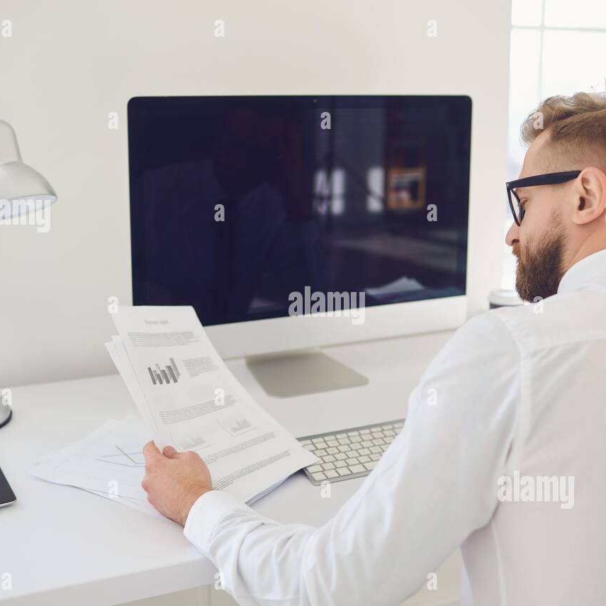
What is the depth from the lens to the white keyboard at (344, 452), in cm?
137.1
